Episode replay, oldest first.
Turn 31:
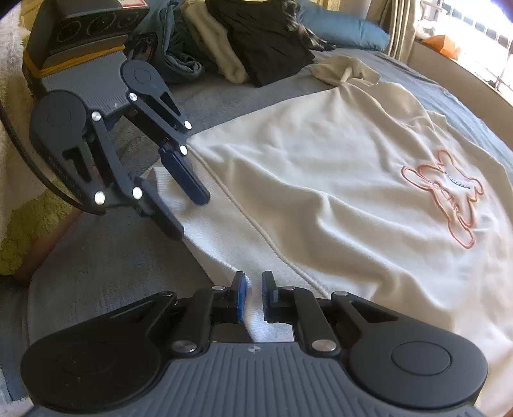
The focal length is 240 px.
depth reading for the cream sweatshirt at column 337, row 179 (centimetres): 25
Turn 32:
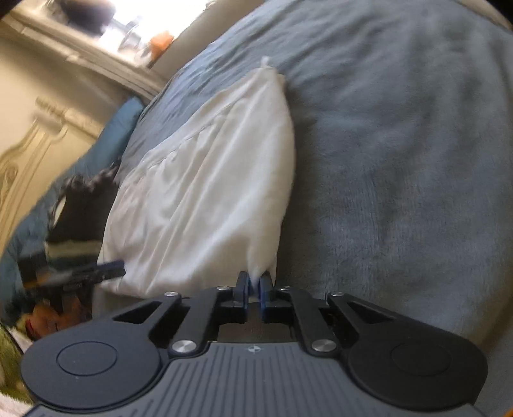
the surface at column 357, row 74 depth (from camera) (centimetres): 18
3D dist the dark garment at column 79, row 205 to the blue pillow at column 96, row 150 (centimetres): 44
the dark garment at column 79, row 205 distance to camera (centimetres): 66
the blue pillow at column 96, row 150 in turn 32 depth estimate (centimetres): 95
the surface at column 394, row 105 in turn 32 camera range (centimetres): 14
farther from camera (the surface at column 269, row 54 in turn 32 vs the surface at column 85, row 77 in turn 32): surface at column 85, row 77 in turn 32
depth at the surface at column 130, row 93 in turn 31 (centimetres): 16
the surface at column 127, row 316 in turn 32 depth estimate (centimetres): 7
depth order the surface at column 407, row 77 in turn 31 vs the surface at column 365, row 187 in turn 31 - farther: surface at column 407, row 77 in turn 31
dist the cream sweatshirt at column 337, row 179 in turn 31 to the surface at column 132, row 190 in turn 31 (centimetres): 20
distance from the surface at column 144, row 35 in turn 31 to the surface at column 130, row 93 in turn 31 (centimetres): 33
